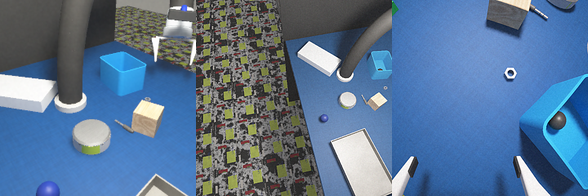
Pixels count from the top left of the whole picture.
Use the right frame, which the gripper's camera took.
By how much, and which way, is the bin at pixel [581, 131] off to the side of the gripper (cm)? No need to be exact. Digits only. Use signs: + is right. +20
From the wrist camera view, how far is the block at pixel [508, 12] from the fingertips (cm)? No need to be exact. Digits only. 20
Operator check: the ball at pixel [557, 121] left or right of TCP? right
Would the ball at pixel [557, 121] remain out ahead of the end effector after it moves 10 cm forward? No
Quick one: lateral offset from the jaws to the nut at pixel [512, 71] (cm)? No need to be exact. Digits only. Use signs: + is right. +7
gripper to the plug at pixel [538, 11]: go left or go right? right
